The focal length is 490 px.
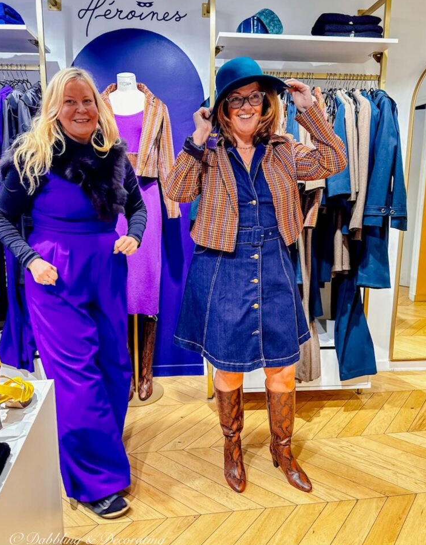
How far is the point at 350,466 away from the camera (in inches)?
85.1

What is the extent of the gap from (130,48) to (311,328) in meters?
1.87

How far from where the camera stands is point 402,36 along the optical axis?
294 cm

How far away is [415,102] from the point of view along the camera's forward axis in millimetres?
2986

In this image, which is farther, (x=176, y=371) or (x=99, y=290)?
(x=176, y=371)

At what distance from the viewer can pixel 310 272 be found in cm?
253

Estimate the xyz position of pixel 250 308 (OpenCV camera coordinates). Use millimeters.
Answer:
(141, 136, 1830)

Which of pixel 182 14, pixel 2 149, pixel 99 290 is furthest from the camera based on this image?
pixel 182 14

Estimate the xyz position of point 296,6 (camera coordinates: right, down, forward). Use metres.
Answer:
(0.49, -1.55, 2.83)

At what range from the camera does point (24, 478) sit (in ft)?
3.92

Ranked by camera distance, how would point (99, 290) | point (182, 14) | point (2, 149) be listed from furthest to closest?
1. point (182, 14)
2. point (2, 149)
3. point (99, 290)

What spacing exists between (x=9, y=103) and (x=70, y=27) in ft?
2.33

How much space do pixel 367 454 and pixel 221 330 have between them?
102 cm

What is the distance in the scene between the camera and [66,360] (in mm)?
1774

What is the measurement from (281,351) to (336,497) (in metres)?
0.64

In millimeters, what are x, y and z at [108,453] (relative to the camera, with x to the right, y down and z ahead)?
(-392, 680, 1843)

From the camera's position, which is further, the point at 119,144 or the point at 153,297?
the point at 153,297

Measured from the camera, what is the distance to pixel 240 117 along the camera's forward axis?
177 cm

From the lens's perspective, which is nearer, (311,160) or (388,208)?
(311,160)

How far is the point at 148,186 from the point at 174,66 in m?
0.74

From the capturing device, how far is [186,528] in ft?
5.92

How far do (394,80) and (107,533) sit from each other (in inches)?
113

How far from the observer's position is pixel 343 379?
2.64 metres
